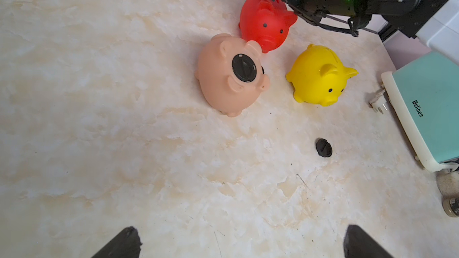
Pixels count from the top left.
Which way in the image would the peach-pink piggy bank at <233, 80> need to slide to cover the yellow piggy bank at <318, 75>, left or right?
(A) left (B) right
(B) right
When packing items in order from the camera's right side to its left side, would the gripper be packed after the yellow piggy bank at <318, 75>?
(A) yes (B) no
(A) yes
